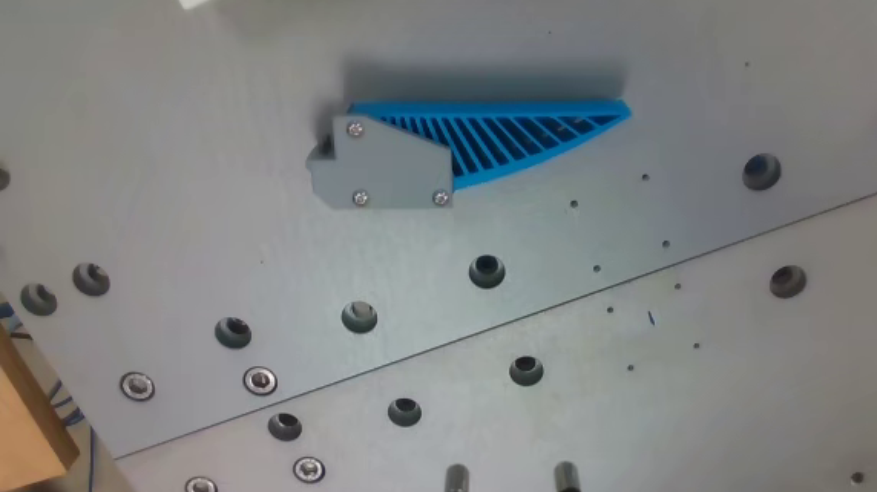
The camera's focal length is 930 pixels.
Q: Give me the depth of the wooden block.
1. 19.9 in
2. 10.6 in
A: 1.
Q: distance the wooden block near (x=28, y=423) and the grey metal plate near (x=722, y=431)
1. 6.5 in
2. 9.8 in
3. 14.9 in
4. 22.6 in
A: 3.
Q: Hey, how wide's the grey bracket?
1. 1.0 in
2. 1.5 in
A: 2.
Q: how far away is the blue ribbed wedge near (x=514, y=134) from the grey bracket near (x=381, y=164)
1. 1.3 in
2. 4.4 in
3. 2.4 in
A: 3.
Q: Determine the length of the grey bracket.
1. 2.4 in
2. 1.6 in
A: 1.
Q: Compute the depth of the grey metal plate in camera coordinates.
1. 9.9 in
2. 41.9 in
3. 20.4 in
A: 3.
